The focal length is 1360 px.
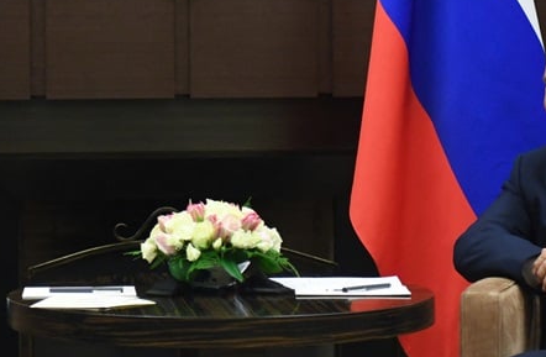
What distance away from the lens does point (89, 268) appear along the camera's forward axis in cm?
425

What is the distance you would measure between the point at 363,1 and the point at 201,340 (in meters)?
1.75

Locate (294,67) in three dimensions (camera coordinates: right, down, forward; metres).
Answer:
(0.07, -0.34, 4.13)

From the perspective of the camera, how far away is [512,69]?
3.79m

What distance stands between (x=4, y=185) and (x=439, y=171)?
139 centimetres

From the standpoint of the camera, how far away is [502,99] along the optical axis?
12.4ft

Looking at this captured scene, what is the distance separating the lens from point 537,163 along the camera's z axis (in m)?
3.31

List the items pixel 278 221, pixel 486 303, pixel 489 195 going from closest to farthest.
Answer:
pixel 486 303, pixel 489 195, pixel 278 221

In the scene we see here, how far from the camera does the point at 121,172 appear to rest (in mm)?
4307

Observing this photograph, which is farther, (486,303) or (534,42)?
(534,42)

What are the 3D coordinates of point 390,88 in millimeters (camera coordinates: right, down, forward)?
(328, -252, 3821)

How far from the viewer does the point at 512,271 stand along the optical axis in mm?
3073

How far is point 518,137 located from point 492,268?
74cm

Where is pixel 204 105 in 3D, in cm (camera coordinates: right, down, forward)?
(-21, -22, 418)

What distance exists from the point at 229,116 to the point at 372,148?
557 mm

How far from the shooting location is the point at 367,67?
4156 millimetres

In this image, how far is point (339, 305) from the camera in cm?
287

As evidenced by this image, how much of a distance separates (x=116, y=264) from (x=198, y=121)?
1.70 feet

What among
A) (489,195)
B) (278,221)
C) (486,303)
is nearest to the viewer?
(486,303)

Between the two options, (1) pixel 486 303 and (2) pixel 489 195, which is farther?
(2) pixel 489 195

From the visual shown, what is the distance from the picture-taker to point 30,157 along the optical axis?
422cm

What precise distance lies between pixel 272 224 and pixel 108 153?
0.64 metres

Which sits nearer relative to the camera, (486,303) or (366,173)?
(486,303)
